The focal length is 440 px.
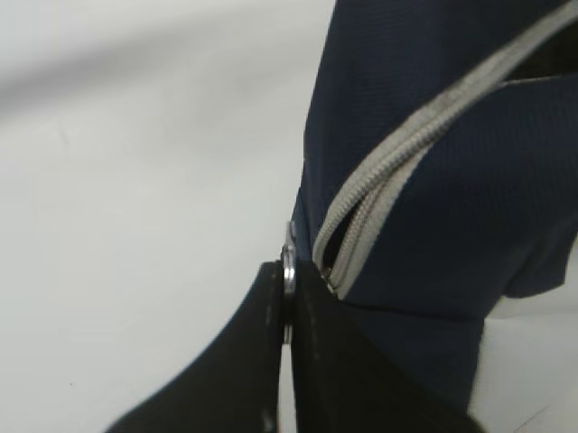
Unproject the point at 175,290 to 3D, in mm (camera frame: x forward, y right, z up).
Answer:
(279, -72, -56)

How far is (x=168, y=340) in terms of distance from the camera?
25.7 centimetres

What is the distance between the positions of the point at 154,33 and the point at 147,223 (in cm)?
27.1

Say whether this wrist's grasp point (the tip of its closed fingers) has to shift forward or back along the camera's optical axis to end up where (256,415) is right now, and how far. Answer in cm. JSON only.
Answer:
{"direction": "back", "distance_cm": 6.3}

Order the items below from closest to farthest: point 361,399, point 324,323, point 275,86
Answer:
point 361,399, point 324,323, point 275,86

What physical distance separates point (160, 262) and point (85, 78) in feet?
0.80

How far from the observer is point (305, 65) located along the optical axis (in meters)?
0.44

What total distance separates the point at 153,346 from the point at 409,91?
209mm

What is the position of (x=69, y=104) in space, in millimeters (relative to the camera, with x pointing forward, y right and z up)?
(409, -202, 88)

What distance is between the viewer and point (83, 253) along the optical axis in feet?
0.98

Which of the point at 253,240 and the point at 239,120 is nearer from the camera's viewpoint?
the point at 253,240

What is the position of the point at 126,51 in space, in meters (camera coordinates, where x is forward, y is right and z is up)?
(0.468, -0.172, 0.156)

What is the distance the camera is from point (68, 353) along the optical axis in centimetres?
25.4

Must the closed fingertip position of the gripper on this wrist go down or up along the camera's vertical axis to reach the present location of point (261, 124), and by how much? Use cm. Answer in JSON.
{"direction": "up", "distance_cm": 9.2}

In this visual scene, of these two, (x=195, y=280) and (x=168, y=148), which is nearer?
(x=195, y=280)

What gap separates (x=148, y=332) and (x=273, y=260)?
87mm

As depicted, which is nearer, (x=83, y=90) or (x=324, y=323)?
(x=324, y=323)

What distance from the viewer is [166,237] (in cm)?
30.6

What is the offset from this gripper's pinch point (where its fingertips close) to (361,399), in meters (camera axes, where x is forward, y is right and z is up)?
(-0.059, 0.011, -0.002)

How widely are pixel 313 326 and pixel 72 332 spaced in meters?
0.23

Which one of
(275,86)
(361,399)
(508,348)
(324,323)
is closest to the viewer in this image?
(361,399)

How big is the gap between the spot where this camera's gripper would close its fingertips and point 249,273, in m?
0.17

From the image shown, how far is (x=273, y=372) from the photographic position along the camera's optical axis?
7.2cm

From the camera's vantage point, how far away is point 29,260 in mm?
296

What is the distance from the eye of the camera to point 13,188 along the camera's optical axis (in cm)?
34.0

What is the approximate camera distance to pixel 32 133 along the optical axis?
1.253 ft
